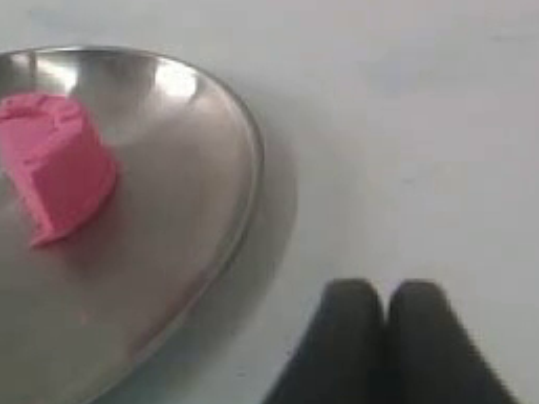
The estimated width of the pink dough seen at (x=57, y=160) is 3.7 centimetres.
Lengthwise, the pink dough seen at (x=57, y=160) comes in at around 6.0 centimetres.
Measured point to point, the plate seen at (x=47, y=325) and the pink dough seen at (x=57, y=160) are 6.5 centimetres apart.
The pink dough seen at (x=57, y=160) is at a depth of 39.5 centimetres.
